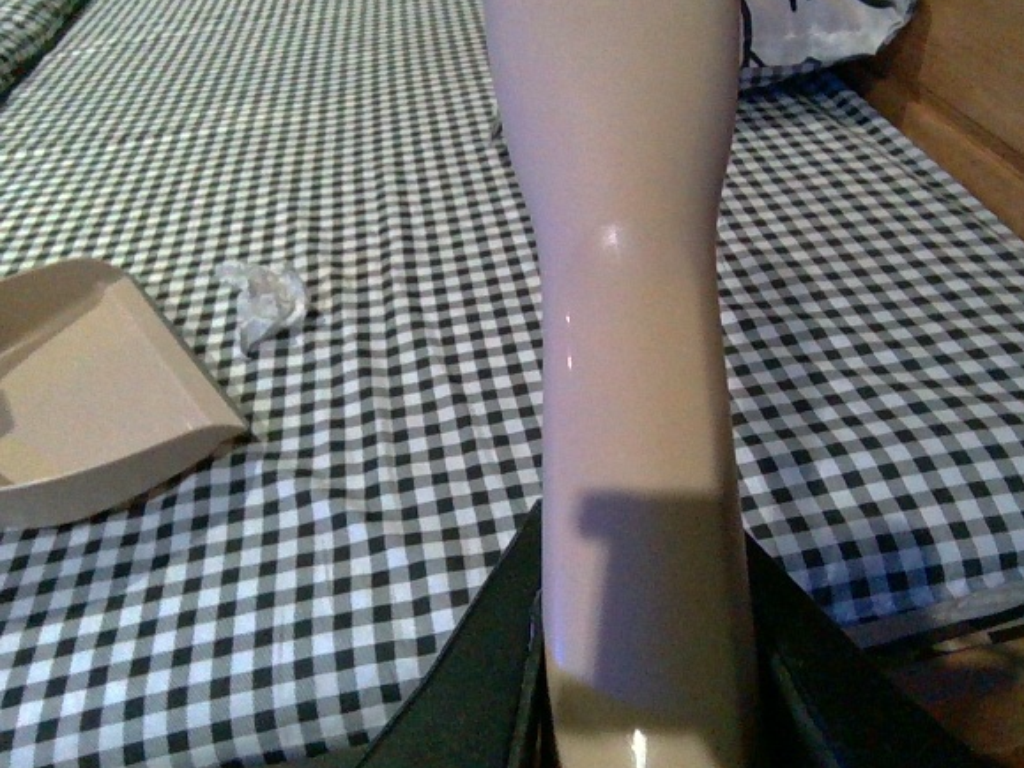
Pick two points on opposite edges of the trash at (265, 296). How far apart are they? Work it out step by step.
Actual size ≈ 5.4 cm
Opposite edges: (235, 308), (303, 283)
Size in the image = √((303 - 235)² + (308 - 283)²) = 72 px
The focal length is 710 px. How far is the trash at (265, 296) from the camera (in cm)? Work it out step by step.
Distance from the camera = focal length × actual size / size in the image = 710 × 5.4 / 72 = 53.3 cm
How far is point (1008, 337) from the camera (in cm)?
48.1
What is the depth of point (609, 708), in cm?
6.9
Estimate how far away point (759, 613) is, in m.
0.075
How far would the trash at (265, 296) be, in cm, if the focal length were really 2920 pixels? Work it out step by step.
Distance from the camera = focal length × actual size / size in the image = 2920 × 5.4 / 72 = 219.0 cm
